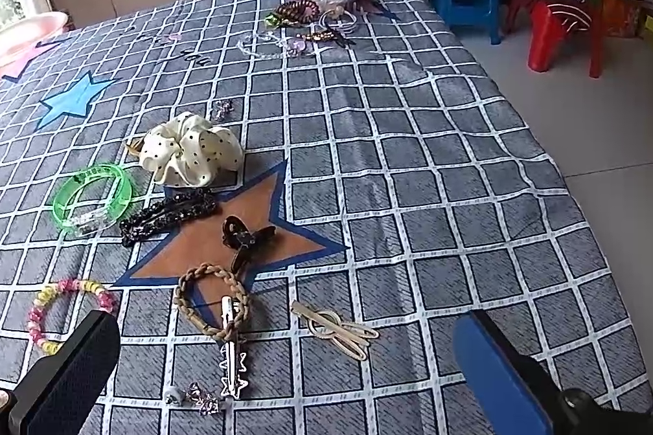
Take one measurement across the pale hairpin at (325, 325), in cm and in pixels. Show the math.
Real size ≈ 5.3 cm
Edge pixels: (290, 307), (368, 347)
Apparent size = √((368 − 290)² + (347 − 307)²) = 88 px
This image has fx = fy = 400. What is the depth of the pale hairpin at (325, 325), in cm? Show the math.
Depth = focal length × real size ÷ apparent size = 400 × 5.3 ÷ 88 = 24.1 cm
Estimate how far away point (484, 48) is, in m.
1.507
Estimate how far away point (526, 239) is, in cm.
25.2
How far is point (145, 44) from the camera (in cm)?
54.3
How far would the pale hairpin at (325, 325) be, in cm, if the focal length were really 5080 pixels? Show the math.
Depth = focal length × real size ÷ apparent size = 5080 × 5.3 ÷ 88 = 306.0 cm
